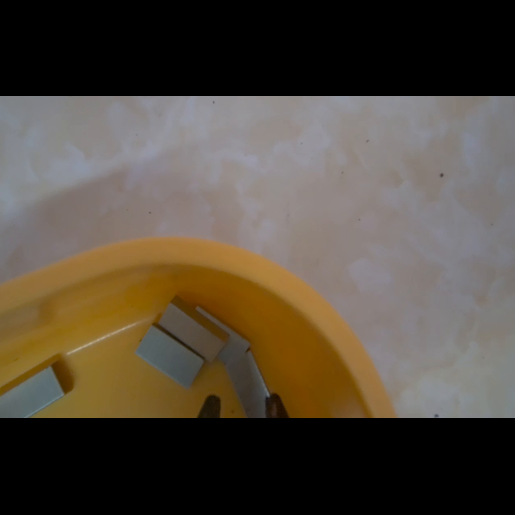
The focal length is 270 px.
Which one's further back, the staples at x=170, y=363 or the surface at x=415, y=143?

surface at x=415, y=143

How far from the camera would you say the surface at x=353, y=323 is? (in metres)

0.127

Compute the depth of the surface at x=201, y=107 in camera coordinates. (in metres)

0.129

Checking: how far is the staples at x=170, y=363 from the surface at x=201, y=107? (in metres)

0.109

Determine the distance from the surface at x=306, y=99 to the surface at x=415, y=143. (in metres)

0.058

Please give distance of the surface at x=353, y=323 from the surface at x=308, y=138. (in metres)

0.084

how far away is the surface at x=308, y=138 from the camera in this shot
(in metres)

0.134

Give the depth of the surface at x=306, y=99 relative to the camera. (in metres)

0.136

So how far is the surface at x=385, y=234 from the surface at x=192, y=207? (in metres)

0.092

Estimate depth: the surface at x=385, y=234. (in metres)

0.134

